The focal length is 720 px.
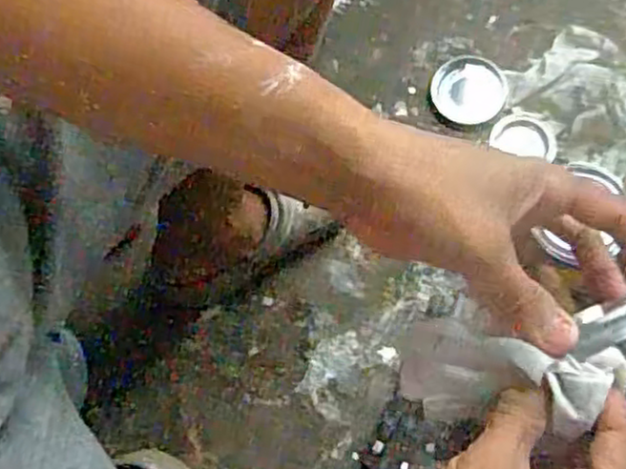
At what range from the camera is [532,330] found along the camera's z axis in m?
0.316

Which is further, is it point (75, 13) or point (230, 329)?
point (230, 329)

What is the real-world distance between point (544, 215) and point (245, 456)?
0.521 metres

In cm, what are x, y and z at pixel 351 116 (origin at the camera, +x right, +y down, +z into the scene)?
(1.8, -5.3, 32.6)

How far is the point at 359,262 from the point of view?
82.8cm

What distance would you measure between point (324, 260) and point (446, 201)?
522mm

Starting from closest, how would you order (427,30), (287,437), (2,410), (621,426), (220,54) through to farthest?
(621,426)
(220,54)
(2,410)
(287,437)
(427,30)

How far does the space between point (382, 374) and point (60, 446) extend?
15.59 inches

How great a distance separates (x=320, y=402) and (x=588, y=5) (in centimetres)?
60.6

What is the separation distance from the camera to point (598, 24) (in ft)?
2.953

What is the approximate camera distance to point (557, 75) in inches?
33.91

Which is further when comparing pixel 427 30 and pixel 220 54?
pixel 427 30

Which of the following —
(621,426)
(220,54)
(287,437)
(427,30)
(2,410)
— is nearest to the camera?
(621,426)

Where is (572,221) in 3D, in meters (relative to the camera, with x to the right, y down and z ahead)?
(0.135, -0.007, 0.363)

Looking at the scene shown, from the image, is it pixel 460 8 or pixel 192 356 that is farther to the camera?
pixel 460 8

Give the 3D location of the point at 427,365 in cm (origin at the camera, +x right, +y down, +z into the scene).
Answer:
(5.9, 6.7, 35.8)

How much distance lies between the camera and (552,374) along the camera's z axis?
0.308 metres

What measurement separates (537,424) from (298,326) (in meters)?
0.516

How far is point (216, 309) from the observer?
0.814 metres

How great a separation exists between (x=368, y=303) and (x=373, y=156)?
1.657 feet

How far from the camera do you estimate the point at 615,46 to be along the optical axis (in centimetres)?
88.3

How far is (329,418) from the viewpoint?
0.776 m

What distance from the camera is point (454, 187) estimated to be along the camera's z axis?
12.45 inches
